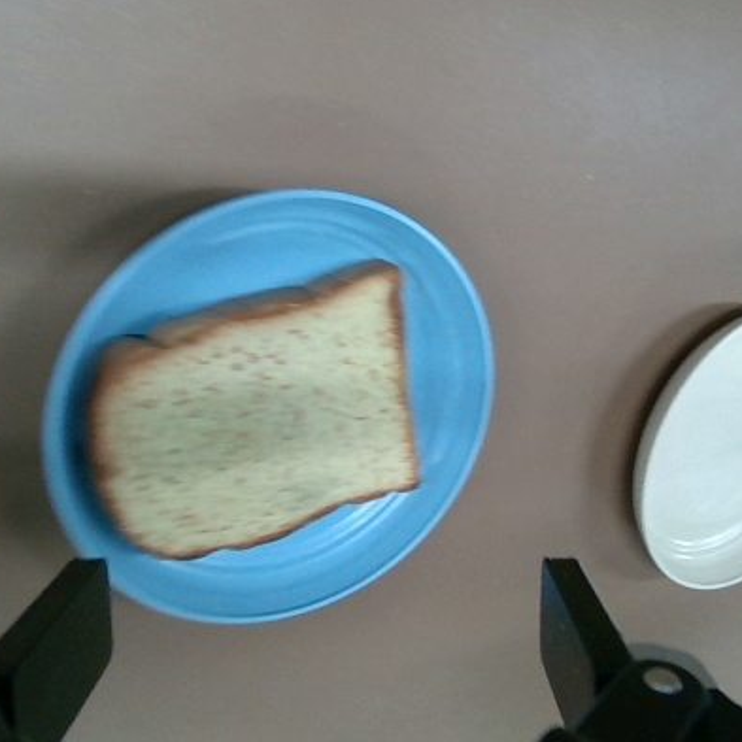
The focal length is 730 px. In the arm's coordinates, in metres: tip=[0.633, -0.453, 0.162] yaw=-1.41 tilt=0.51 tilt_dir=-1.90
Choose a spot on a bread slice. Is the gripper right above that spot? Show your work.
Bread slice: at (257, 416)
Where the gripper would land: (183, 350)
Gap right in the image: about 0.028 m
Gap up in the image: about -0.035 m
Image right, in the arm's axes = (cos(yaw), sin(yaw)) = (cos(-1.41), sin(-1.41)) = (0.160, -0.987)
Image up, in the arm's axes = (-sin(yaw), cos(yaw)) = (0.987, 0.160)
Move = gap right * image right + gap up * image up = 0.028 * (0.160, -0.987) + (-0.035) * (0.987, 0.160) = (-0.030, -0.033) m
Goal = tip + move = (0.633, -0.453) + (-0.030, -0.033) = (0.603, -0.486) m
Length of the move = sqrt((-0.030)^2 + (-0.033)^2) = 0.045 m
Lined up (within 0.02 m)? 0.045 >= 0.02, so no
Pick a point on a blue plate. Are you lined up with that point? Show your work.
Blue plate: at (269, 240)
Where the gripper would land: (183, 350)
Gap right in the image: about 0.043 m
Gap up in the image: about 0.037 m
Image right, in the arm's axes = (cos(yaw), sin(yaw)) = (cos(-1.41), sin(-1.41)) = (0.160, -0.987)
Image up, in the arm's axes = (-sin(yaw), cos(yaw)) = (0.987, 0.160)
Move = gap right * image right + gap up * image up = 0.043 * (0.160, -0.987) + 0.037 * (0.987, 0.160) = (0.043, -0.037) m
Goal = tip + move = (0.633, -0.453) + (0.043, -0.037) = (0.676, -0.490) m
Length of the move = sqrt(0.043^2 + (-0.037)^2) = 0.057 m
Lined up (within 0.02 m)? 0.057 >= 0.02, so no
